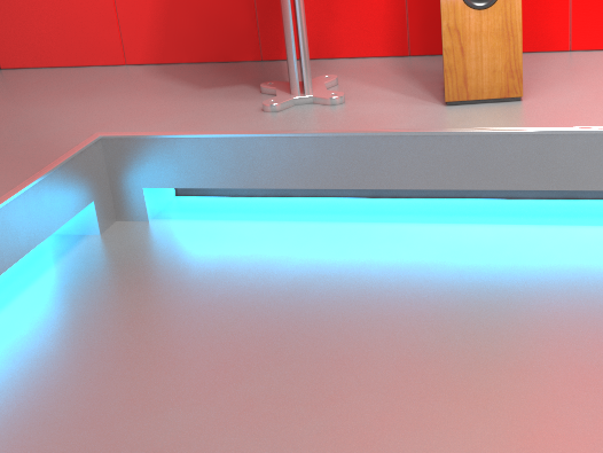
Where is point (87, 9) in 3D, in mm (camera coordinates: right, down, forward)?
(-730, -740, 3518)

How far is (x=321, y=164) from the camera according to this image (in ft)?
8.61

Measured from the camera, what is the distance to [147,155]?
2.76m

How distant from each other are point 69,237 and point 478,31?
1222mm

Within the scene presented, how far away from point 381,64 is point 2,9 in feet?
4.54

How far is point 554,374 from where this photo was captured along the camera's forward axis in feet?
6.19

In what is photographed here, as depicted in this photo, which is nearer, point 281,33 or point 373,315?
point 373,315

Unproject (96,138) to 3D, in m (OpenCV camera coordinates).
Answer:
(-0.55, -0.24, 2.76)

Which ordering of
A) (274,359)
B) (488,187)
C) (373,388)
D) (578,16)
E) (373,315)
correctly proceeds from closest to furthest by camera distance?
(373,388) < (274,359) < (373,315) < (488,187) < (578,16)

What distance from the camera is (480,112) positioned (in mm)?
2616

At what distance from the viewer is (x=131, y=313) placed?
2314 mm

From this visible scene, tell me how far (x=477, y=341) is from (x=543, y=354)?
14 cm

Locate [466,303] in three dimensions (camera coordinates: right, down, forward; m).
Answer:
(0.36, 0.17, 2.19)

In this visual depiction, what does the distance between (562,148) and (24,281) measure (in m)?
1.36

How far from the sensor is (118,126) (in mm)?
2844

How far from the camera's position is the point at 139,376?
2042 millimetres

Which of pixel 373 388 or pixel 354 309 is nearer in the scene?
pixel 373 388

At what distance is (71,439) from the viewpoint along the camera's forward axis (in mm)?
1853

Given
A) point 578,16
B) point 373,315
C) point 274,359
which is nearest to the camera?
point 274,359

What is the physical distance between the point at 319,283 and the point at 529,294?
18.9 inches

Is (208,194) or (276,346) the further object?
(208,194)

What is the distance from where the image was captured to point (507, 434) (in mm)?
1726

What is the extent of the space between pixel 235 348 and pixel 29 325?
52 centimetres
